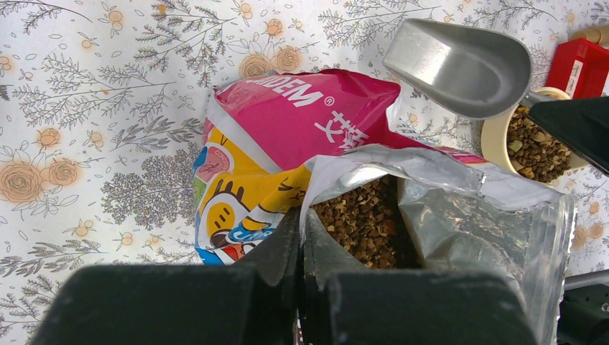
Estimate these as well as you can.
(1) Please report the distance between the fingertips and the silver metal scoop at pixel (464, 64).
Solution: 270 mm
